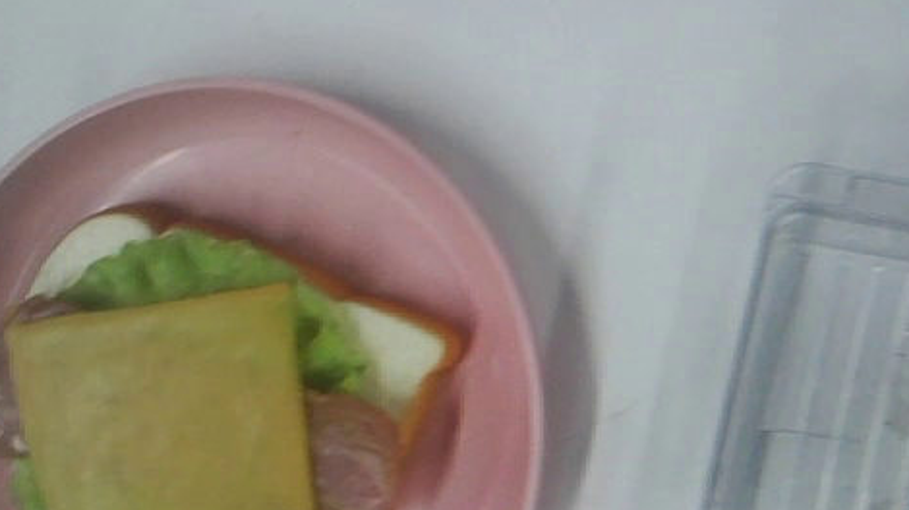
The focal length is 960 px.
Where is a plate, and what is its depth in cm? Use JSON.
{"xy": [275, 161], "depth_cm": 31.0}
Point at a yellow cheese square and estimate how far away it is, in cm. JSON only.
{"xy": [163, 422], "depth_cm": 29.5}
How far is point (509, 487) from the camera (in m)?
0.292
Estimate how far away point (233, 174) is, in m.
0.313
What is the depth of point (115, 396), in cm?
29.5
